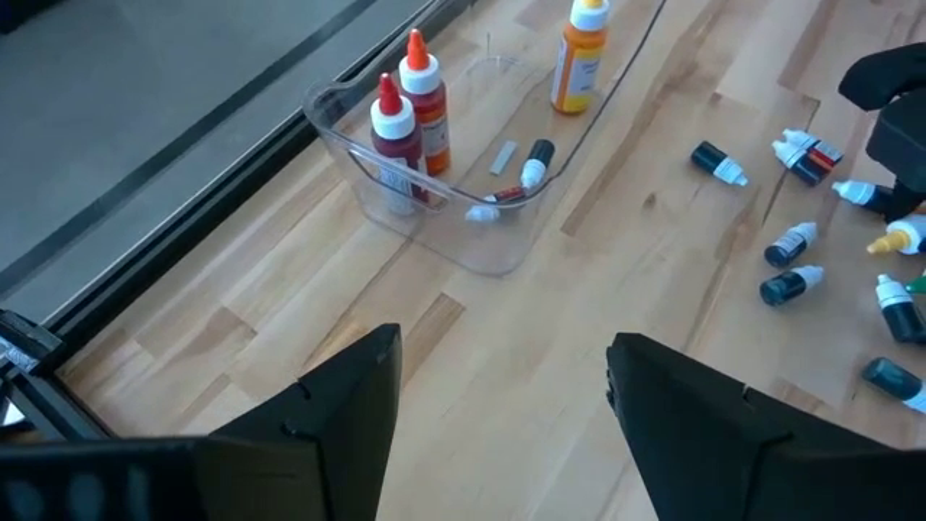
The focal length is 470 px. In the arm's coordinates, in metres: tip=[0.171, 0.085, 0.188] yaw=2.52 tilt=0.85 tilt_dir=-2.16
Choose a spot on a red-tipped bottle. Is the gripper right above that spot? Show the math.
Red-tipped bottle: pixel (397, 130)
Spot straight below the gripper: (496, 455)
Error right in the picture ≈ -0.061 m
Error up in the picture ≈ 0.186 m
Picture right, in the arm's axes = (cos(yaw), sin(yaw)) = (cos(2.52), sin(2.52)) = (-0.813, 0.582)
Picture up, in the arm's axes = (-sin(yaw), cos(yaw)) = (-0.582, -0.813)
Move = error right × picture right + error up × picture up = -0.061 × (-0.813, 0.582) + 0.186 × (-0.582, -0.813) = (-0.059, -0.187) m
New position = tip + move = (0.171, 0.085) + (-0.059, -0.187) = (0.112, -0.102) m
Length of the move = √((-0.059)² + (-0.187)²) = 0.196 m
Lined up (within 0.02 m)? 0.196 ≥ 0.02, so no
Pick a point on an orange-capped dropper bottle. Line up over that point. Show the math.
Orange-capped dropper bottle: pixel (420, 67)
Spot straight below the gripper: (496, 455)
Error right in the picture ≈ -0.047 m
Error up in the picture ≈ 0.233 m
Picture right, in the arm's axes = (cos(yaw), sin(yaw)) = (cos(2.52), sin(2.52)) = (-0.813, 0.582)
Picture up, in the arm's axes = (-sin(yaw), cos(yaw)) = (-0.582, -0.813)
Move = error right × picture right + error up × picture up = -0.047 × (-0.813, 0.582) + 0.233 × (-0.582, -0.813) = (-0.097, -0.217) m
New position = tip + move = (0.171, 0.085) + (-0.097, -0.217) = (0.074, -0.132) m
Length of the move = √((-0.097)² + (-0.217)²) = 0.238 m
Lined up before moving (within 0.02 m)? 0.238 ≥ 0.02, so no
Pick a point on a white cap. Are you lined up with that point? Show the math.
White cap: pixel (891, 294)
Spot straight below the gripper: (496, 455)
Error right in the picture ≈ 0.285 m
Error up in the picture ≈ 0.105 m
Picture right, in the arm's axes = (cos(yaw), sin(yaw)) = (cos(2.52), sin(2.52)) = (-0.813, 0.582)
Picture up, in the arm's axes = (-sin(yaw), cos(yaw)) = (-0.582, -0.813)
Move = error right × picture right + error up × picture up = 0.285 × (-0.813, 0.582) + 0.105 × (-0.582, -0.813) = (-0.293, 0.081) m
New position = tip + move = (0.171, 0.085) + (-0.293, 0.081) = (-0.122, 0.166) m
Length of the move = √((-0.293)² + 0.081²) = 0.304 m
Lined up (within 0.02 m)? 0.304 ≥ 0.02, so no
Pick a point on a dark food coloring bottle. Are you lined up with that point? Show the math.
Dark food coloring bottle: pixel (799, 238)
Spot straight below the gripper: (496, 455)
Error right in the picture ≈ 0.233 m
Error up in the picture ≈ 0.150 m
Picture right, in the arm's axes = (cos(yaw), sin(yaw)) = (cos(2.52), sin(2.52)) = (-0.813, 0.582)
Picture up, in the arm's axes = (-sin(yaw), cos(yaw)) = (-0.582, -0.813)
Move = error right × picture right + error up × picture up = 0.233 × (-0.813, 0.582) + 0.150 × (-0.582, -0.813) = (-0.277, 0.014) m
New position = tip + move = (0.171, 0.085) + (-0.277, 0.014) = (-0.106, 0.099) m
Length of the move = √((-0.277)² + 0.014²) = 0.277 m
Lined up (within 0.02 m)? 0.277 ≥ 0.02, so no
